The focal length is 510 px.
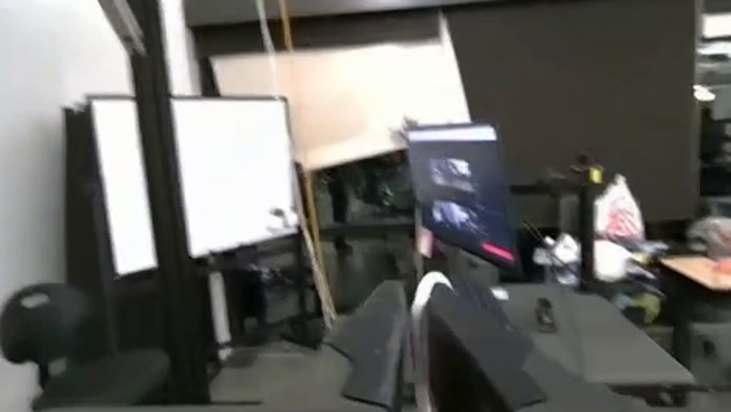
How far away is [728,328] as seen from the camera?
10.685ft

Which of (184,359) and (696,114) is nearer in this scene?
(184,359)

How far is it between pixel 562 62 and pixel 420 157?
2321 mm

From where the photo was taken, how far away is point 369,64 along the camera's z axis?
3462 mm

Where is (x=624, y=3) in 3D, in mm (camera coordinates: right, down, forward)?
(1671, -1304, 3228)

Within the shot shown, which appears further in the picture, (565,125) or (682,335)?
(565,125)

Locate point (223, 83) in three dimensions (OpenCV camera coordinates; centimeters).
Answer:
(-100.1, -86.4, 355.2)

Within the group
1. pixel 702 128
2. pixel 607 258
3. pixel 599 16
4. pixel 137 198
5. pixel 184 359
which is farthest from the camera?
pixel 702 128

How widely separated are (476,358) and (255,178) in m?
3.168

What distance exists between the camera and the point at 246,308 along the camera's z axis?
11.616ft

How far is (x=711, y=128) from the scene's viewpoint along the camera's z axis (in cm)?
358.7

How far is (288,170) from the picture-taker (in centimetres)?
332.1

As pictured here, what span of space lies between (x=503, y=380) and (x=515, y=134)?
3.502m

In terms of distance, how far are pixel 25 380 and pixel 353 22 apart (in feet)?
9.476

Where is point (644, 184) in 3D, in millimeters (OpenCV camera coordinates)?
(1866, -145, 3329)

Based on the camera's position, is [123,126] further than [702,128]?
No

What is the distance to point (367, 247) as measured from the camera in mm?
3798

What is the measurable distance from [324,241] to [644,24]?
2.614 m

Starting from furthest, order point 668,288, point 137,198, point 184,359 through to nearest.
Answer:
point 137,198
point 668,288
point 184,359

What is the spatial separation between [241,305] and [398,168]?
1503 mm

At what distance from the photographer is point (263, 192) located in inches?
125.88

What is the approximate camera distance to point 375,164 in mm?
3789

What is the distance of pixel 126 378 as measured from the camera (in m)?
1.912
